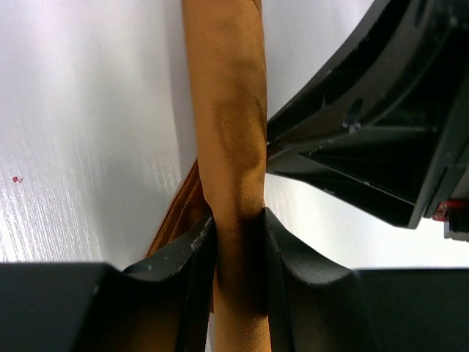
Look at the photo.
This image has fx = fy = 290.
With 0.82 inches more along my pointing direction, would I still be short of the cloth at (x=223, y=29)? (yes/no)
yes
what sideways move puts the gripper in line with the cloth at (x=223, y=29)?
About 0.2 inches left, I think.
